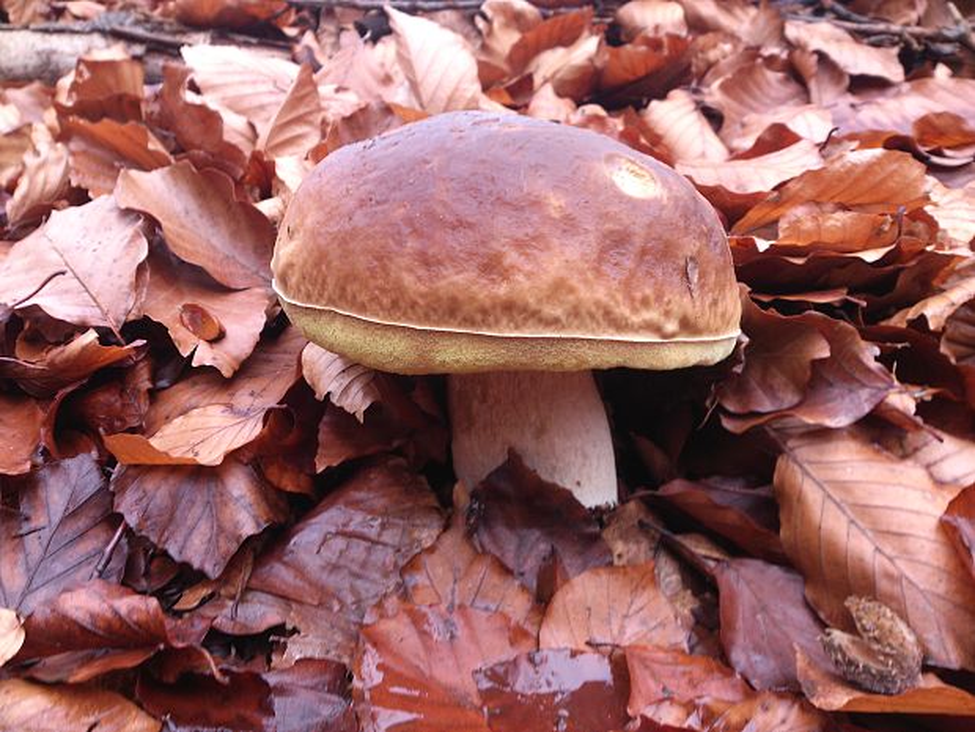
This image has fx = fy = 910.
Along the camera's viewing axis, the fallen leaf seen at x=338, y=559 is 11 inches out.
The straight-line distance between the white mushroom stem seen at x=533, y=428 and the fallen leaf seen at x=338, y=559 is 3 inches.
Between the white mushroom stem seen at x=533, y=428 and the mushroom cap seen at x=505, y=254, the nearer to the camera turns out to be the mushroom cap.
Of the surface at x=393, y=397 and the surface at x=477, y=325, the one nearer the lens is the surface at x=477, y=325.
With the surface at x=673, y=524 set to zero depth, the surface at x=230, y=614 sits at -2 inches.
